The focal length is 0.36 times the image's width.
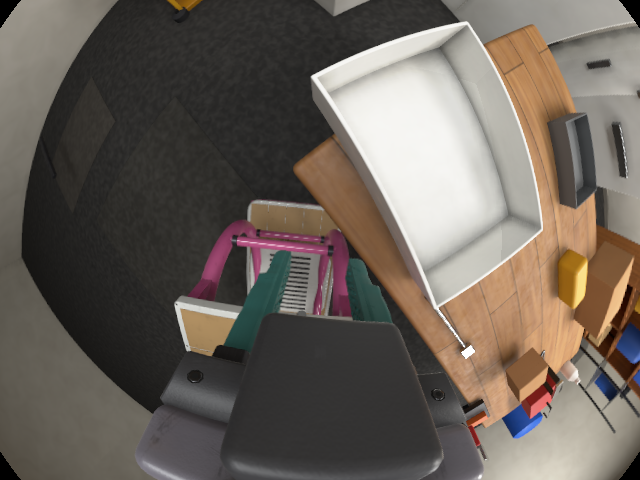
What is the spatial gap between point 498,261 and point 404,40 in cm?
46.5

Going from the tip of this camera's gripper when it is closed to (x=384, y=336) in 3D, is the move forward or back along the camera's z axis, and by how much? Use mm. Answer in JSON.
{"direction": "back", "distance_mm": 123}

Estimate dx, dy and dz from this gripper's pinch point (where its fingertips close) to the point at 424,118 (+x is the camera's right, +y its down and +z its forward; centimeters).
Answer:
(22.4, -27.8, 24.5)

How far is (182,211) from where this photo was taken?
4.370 feet

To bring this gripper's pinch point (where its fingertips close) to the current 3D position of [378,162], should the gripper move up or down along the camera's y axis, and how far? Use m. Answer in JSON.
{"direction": "up", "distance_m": 0.178}

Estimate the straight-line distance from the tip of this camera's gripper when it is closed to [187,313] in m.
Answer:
0.37

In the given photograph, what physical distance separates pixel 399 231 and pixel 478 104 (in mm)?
364

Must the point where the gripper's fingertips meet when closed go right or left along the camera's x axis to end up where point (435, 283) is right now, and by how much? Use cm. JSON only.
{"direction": "right", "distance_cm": 26.2}

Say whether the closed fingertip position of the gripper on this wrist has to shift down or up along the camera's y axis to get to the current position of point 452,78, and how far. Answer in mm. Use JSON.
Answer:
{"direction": "up", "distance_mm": 387}

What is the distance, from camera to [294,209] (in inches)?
45.39

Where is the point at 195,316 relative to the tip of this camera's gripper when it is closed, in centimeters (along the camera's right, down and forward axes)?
(-24.7, 13.4, 22.9)

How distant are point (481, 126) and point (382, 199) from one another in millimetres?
348

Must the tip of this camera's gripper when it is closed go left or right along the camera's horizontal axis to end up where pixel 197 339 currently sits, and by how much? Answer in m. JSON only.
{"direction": "left", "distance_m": 0.262}

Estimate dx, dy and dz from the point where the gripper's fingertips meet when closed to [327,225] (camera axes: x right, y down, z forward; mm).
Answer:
(39, -93, 1017)

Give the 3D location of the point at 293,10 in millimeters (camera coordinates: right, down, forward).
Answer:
(-164, -1419, 919)

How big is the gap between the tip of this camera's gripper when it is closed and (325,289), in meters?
1.08

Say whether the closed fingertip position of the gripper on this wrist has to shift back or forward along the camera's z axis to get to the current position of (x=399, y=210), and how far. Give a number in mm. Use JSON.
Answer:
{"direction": "forward", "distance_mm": 314}

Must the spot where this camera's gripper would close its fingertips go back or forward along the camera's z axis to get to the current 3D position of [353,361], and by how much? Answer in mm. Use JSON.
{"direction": "back", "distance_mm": 131}

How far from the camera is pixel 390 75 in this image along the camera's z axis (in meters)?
0.38

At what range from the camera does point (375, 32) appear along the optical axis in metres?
0.98
